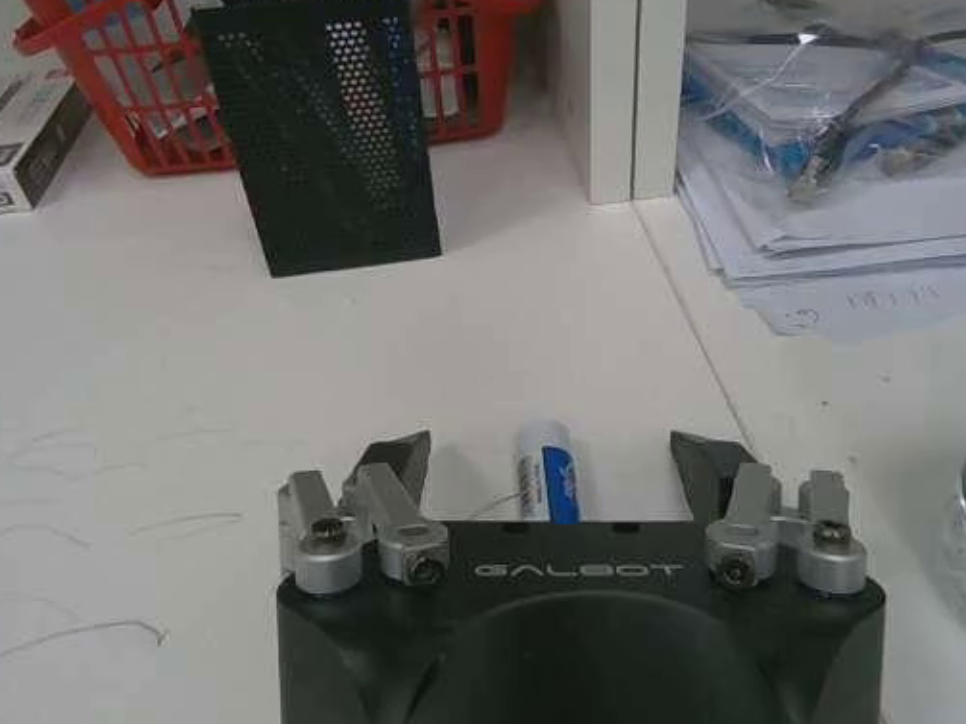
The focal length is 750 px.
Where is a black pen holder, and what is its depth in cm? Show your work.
Position in the image: (313, 75)
Endpoints: (224, 124), (418, 98)
Size in the image = sqrt((418 - 224)**2 + (124 - 98)**2) = 196 px
Real size ~ 7.0 cm
Distance = focal length * real size / size in the image = 750 * 7.0 / 196 = 26.8 cm
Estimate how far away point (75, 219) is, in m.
0.36
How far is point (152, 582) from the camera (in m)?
0.20
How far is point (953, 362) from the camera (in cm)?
25.0
